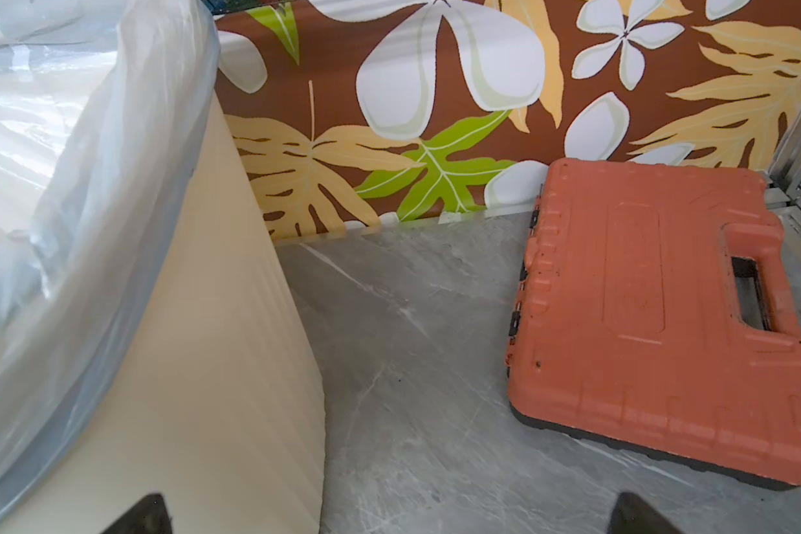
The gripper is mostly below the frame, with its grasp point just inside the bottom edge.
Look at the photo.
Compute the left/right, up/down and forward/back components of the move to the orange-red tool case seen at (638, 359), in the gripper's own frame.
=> 179 millimetres to the right, then 102 millimetres down, then 188 millimetres forward
